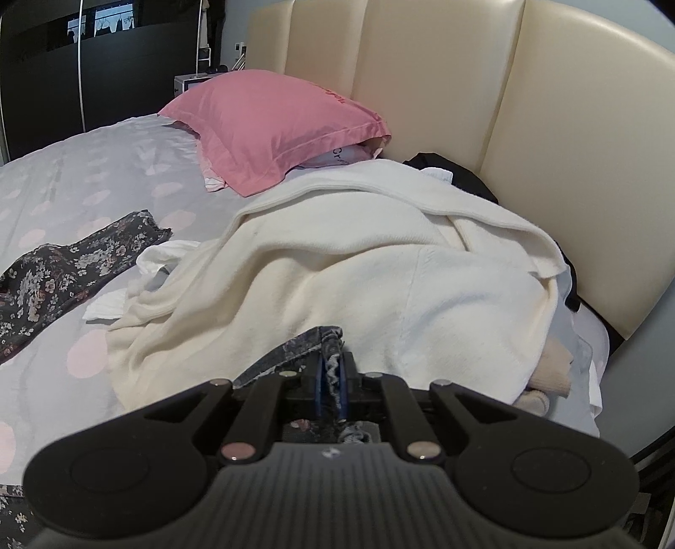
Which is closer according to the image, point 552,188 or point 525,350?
point 525,350

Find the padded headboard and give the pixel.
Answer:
(548, 105)

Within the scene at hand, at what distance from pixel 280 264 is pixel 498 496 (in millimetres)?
166

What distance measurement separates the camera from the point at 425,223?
0.607 ft

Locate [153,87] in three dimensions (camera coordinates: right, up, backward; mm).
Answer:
(-1296, 1430, -1704)

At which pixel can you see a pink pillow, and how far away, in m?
(274, 122), 0.663 m

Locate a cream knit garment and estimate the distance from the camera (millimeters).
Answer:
(338, 261), 186 millimeters

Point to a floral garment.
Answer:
(295, 346)

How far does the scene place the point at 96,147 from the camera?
2.680 ft

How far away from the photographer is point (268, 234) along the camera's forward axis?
19.1cm

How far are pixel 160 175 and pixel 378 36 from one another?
676mm

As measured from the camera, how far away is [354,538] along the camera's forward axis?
3.6cm

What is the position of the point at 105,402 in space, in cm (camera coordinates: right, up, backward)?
(-22.9, -12.0, -24.5)

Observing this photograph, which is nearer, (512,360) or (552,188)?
(512,360)

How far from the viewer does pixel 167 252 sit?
377 mm

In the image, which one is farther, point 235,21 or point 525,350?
point 235,21

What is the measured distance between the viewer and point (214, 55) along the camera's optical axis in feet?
6.08

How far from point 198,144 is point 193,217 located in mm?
445

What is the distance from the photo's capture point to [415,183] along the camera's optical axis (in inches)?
8.61

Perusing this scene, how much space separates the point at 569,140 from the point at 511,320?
493 millimetres

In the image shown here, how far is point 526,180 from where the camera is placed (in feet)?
1.67
